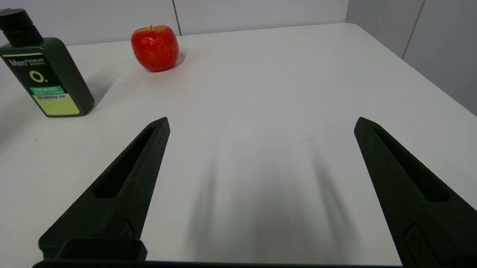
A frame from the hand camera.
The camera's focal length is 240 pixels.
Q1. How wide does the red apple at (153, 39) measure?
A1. ~7.7 cm

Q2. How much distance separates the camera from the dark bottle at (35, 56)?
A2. ~27.6 cm

